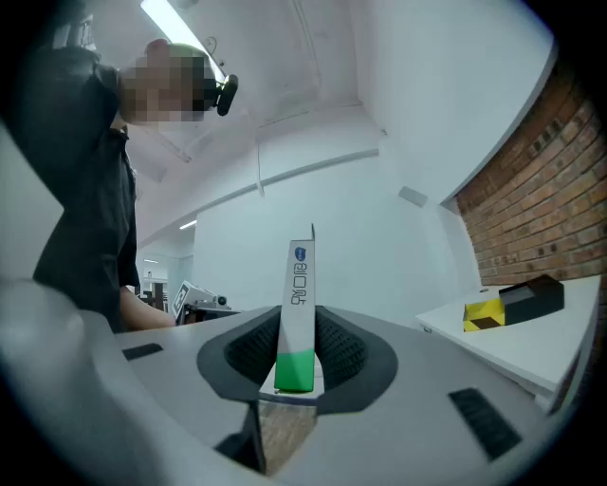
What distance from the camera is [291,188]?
1391 millimetres

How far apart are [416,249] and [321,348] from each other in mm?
1228

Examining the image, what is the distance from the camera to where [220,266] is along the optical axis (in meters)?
1.399

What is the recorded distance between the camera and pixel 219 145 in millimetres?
2010

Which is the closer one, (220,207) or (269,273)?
(269,273)

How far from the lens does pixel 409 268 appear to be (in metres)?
0.911

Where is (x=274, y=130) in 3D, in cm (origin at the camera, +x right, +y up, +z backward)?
(-35.6, 148.1, -168.9)

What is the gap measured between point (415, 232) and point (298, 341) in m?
1.286

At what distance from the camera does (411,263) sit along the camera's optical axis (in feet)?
2.999

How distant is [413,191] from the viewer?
3.002 ft

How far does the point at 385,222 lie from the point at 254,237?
1.187 metres

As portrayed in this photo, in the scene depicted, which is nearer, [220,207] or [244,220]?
[244,220]

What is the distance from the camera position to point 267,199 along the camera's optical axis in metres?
1.437

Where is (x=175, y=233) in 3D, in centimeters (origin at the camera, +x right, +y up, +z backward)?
(-231.9, 8.1, -216.4)

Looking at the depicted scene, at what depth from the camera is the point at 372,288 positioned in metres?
0.959

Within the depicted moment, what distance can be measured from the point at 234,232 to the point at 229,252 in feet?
0.758

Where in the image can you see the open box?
(517,302)

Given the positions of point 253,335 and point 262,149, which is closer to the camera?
point 253,335
